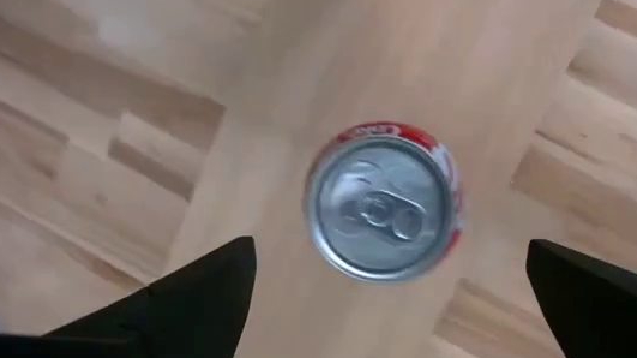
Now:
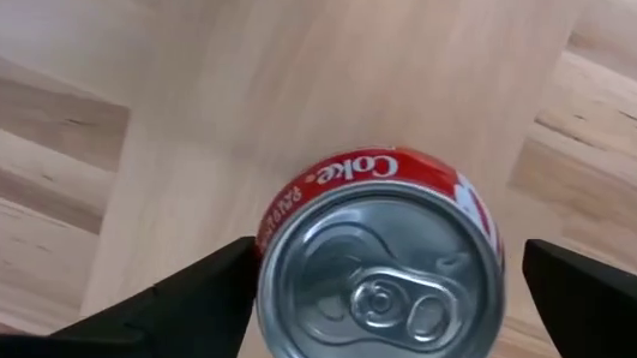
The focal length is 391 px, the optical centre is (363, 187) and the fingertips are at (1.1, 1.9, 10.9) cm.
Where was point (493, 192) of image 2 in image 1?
[496, 190]
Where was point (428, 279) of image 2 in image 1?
[411, 199]
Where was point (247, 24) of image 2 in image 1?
[318, 46]
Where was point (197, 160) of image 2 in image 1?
[270, 147]
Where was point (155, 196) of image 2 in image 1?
[237, 171]
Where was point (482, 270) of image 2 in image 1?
[444, 200]
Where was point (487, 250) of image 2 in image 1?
[447, 187]
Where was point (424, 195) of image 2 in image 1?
[413, 147]
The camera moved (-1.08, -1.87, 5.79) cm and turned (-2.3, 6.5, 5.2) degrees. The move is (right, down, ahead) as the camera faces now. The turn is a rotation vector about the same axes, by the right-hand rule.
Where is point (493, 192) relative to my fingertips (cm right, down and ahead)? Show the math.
Match in image 1: (496, 190)
Lens distortion: small
Corrected for the turn = (496, 190) rotated by (2.3, -6.5, -5.2) degrees = (447, 165)
Disparity in x = 447 - 493 = -46 px
Pixels from centre = 447 - 363 = 84 px
Depth = (focal length * move right - pixels from centre * move ahead) / disparity = (391 * (-1.08) - 84 * 5.79) / (-46) = (-422.28 - 486.36) / (-46) = -908.64 / (-46) = 19.8 cm
Right of the camera = (x - centre x) * depth / focal length = (493 - 363) * 19.8 / 391 = 6.6 cm
Down from the camera = (y - centre y) * depth / focal length = (192 - 187) * 19.8 / 391 = 0.3 cm
Offset = (right, down, depth) - fingertips = (6.6, 0.3, 19.8) - (1.1, 1.9, 10.9) = (5.5, -1.6, 8.9) cm
Would the fingertips close on that exact spot? no
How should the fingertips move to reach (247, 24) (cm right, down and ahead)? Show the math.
Match in image 1: (318, 46)
Lens distortion: small
Corrected for the turn = (318, 46) rotated by (2.3, -6.5, -5.2) degrees = (257, 32)
Disparity in x = 257 - 247 = 10 px
Pixels from centre = 257 - 363 = -106 px
Depth = (focal length * move right - pixels from centre * move ahead) / disparity = (391 * (-1.08) - (-106) * 5.79) / 10 = (-422.28 - (-613.74)) / 10 = 191.46 / 10 = 19.1 cm
Right of the camera = (x - centre x) * depth / focal length = (247 - 363) * 19.1 / 391 = -5.7 cm
Down from the camera = (y - centre y) * depth / focal length = (24 - 187) * 19.1 / 391 = -8.0 cm
Offset = (right, down, depth) - fingertips = (-5.7, -8.0, 19.1) - (1.1, 1.9, 10.9) = (-6.8, -9.9, 8.2) cm
Would the fingertips close on that exact spot? no
